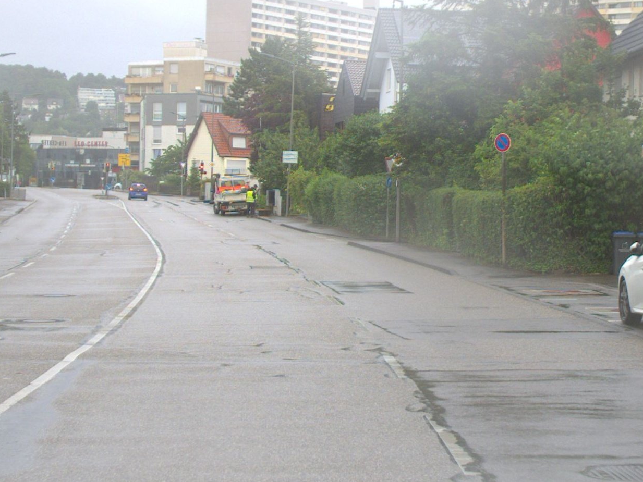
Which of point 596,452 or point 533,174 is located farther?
point 533,174

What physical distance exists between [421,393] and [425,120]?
41958mm

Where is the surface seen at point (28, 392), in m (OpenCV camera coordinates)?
(-2.43, 1.25, 14.82)

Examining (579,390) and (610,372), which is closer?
(579,390)

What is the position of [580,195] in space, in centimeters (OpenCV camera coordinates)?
(559, -97, 3850)

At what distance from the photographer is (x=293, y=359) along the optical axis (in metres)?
18.2

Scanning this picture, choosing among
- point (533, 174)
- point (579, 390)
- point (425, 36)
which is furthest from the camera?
point (425, 36)

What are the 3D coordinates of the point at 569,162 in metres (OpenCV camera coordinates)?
(5.37, -1.69, 38.69)

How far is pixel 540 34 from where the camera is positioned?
2194 inches

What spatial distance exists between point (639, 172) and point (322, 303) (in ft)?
41.6

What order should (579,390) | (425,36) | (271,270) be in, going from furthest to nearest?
(425,36) > (271,270) > (579,390)

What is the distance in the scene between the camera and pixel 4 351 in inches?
736

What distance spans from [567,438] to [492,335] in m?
8.98

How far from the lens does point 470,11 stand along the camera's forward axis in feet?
190

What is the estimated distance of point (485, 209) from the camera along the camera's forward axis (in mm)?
46351

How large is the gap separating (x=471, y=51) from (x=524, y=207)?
1765 centimetres

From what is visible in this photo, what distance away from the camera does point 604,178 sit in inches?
1500

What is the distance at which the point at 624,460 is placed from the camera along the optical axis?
1126 centimetres

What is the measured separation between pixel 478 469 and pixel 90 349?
8.71 metres

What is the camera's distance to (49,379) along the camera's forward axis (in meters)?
15.8

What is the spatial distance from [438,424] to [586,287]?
1939 cm

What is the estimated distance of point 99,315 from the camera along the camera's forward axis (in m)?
24.9

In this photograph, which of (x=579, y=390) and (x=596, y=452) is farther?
(x=579, y=390)
